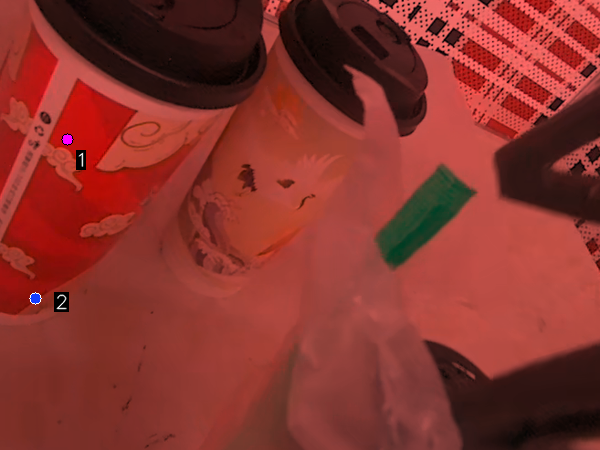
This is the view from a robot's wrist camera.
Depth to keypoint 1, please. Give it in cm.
23.8
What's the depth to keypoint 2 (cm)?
31.3
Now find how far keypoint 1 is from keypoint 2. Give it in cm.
10.3
